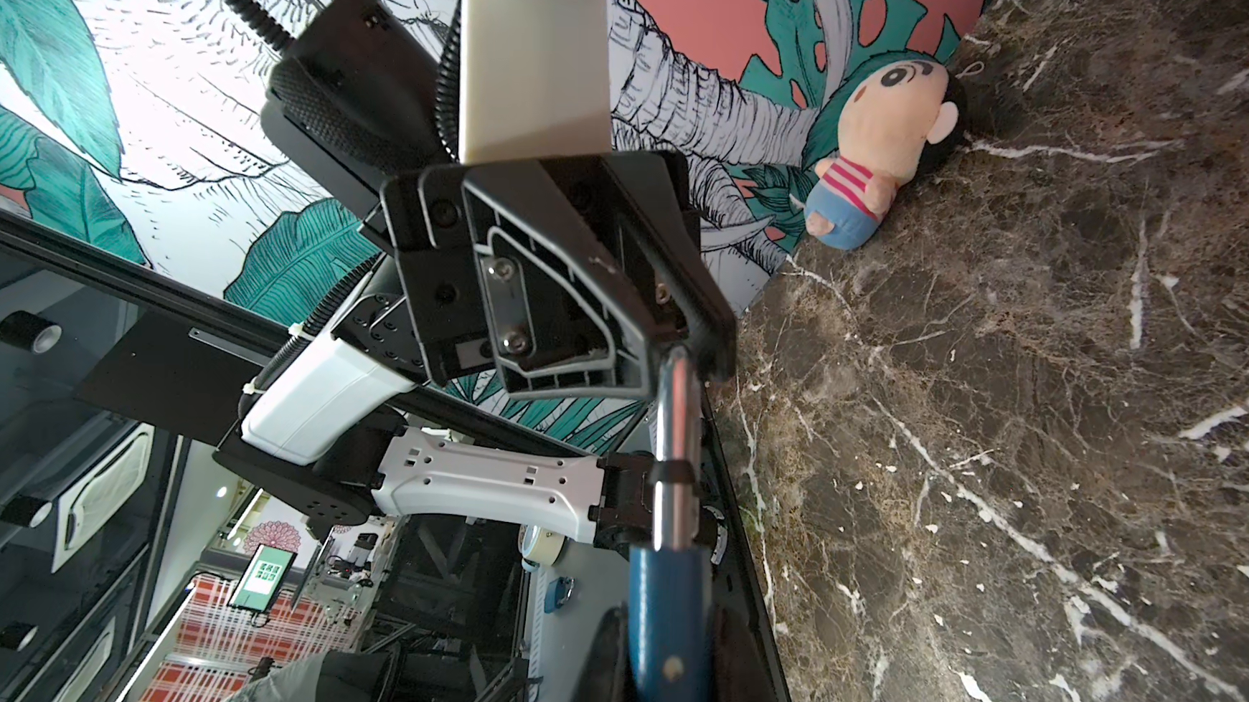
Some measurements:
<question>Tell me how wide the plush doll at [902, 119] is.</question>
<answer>roughly 0.091 metres</answer>
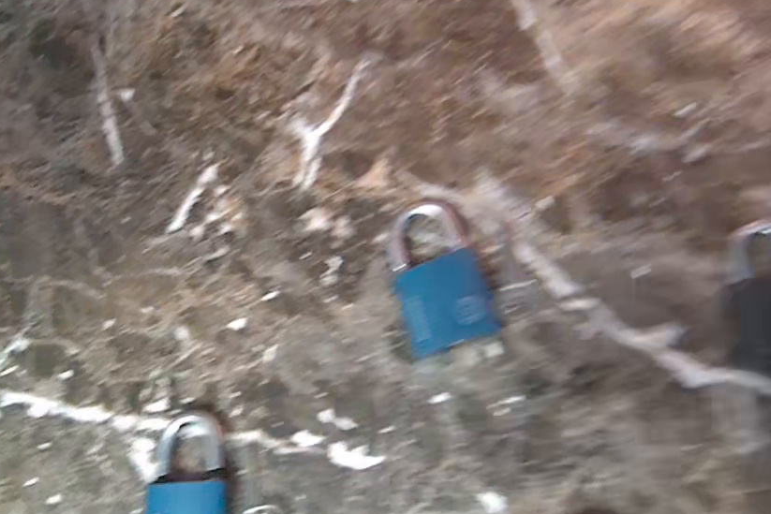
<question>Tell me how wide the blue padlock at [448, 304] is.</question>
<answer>roughly 0.036 metres</answer>
